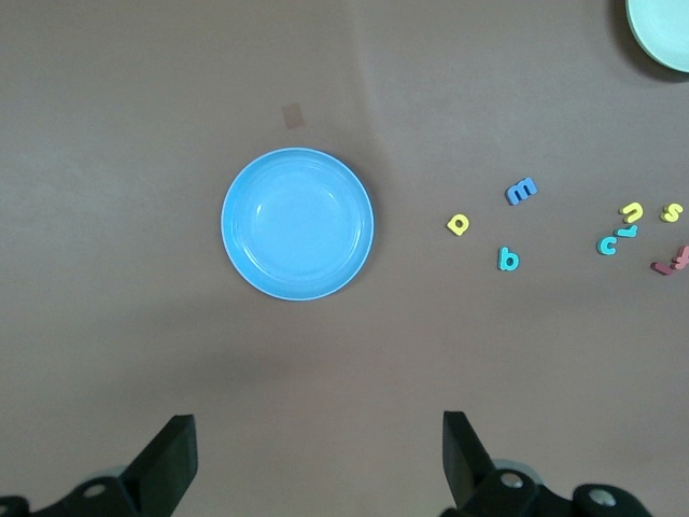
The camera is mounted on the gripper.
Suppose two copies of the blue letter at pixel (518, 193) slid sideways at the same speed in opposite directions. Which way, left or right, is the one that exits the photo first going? right
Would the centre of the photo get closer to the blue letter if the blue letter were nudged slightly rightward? no
